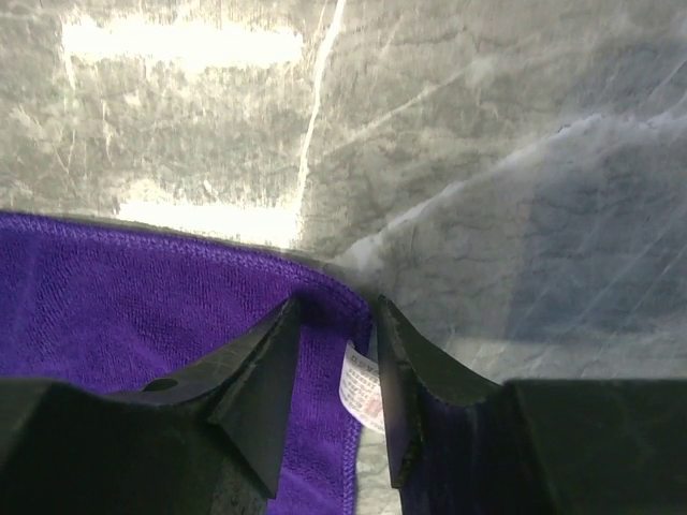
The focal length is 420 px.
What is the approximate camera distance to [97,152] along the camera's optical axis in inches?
5.33

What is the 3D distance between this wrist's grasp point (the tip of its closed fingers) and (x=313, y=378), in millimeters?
35

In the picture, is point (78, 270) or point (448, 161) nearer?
point (448, 161)

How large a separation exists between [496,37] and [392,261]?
0.072 meters

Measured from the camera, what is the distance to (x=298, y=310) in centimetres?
14.8

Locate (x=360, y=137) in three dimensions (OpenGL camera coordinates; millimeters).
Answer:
(2, 35, -126)

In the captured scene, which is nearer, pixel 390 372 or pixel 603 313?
pixel 390 372

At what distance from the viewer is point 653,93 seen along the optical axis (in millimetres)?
113

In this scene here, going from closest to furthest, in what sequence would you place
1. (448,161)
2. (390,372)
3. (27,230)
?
(390,372), (448,161), (27,230)

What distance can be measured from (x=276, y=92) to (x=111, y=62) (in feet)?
0.164

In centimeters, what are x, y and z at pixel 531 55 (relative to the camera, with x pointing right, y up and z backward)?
(4.8, 5.4, -11.2)

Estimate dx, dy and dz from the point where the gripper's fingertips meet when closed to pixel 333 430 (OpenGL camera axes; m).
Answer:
(-0.003, -0.055, -0.026)

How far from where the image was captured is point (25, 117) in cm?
13.3

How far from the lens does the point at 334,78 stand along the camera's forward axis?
0.119 metres

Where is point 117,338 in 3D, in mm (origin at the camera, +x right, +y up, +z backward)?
(-92, -33, -165)

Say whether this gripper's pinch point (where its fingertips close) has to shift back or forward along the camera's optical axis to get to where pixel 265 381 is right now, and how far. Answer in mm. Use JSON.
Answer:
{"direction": "back", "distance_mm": 55}

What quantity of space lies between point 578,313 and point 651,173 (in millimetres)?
50

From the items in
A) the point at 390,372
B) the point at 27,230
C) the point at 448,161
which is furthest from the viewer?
the point at 27,230

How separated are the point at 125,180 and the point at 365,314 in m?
0.093

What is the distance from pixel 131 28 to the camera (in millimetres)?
119

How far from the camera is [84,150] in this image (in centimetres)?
13.6

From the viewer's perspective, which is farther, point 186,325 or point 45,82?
point 186,325

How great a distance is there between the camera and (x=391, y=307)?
0.130m

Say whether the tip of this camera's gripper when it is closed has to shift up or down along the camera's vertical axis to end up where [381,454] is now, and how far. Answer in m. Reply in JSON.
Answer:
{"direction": "down", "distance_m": 0.068}

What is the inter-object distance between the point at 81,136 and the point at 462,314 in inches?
5.49

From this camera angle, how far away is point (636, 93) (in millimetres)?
113

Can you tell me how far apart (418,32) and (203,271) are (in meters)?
0.103
